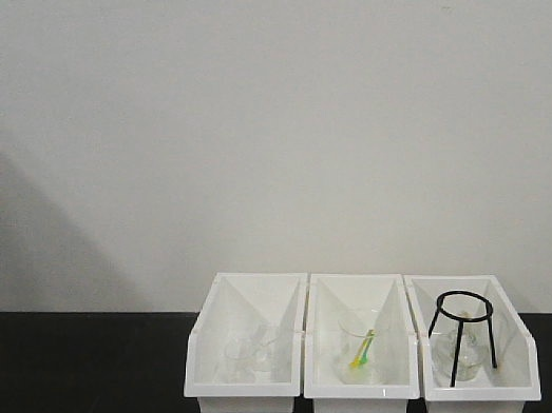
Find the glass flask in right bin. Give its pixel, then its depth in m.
(470, 365), 0.813 m
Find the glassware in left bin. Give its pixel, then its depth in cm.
(242, 360), 82.4 cm
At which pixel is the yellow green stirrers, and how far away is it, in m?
(361, 358), 0.807 m
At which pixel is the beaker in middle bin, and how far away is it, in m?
(358, 331), 0.894 m
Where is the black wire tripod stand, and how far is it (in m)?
(490, 303), 0.841 m
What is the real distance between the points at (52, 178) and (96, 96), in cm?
16.5
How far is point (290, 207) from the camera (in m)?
0.89
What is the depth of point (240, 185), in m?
0.87
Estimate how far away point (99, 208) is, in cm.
90.0
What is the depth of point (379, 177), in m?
0.87
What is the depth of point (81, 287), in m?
0.96
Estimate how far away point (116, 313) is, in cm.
98.5
